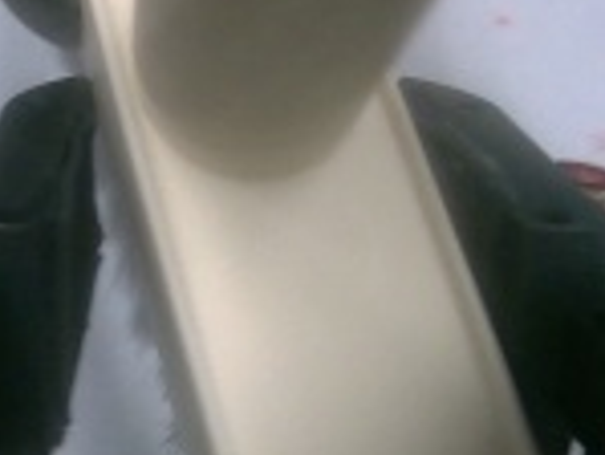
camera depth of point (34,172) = 8.0cm
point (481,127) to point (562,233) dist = 2.0cm
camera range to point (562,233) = 8.1cm
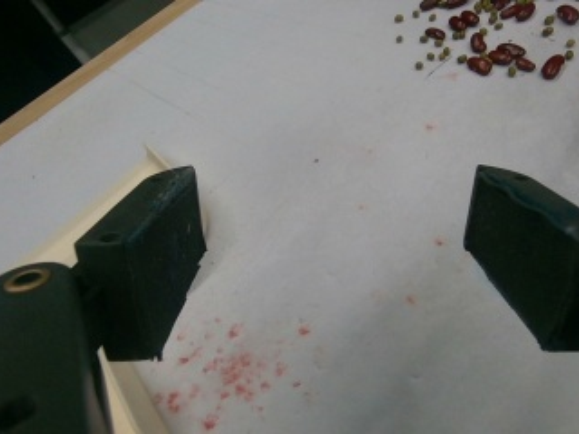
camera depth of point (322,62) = 27.4cm
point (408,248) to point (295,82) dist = 15.5cm
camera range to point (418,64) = 23.9cm
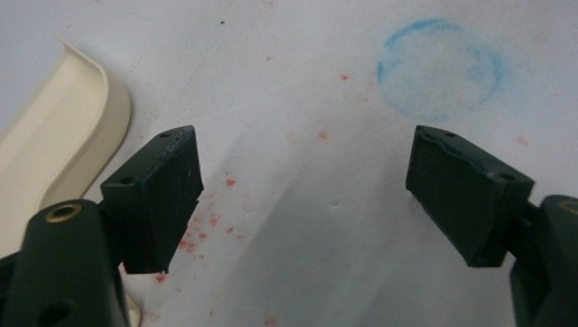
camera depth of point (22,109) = 19.6cm
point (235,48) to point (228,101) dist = 3.3cm
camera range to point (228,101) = 14.8cm
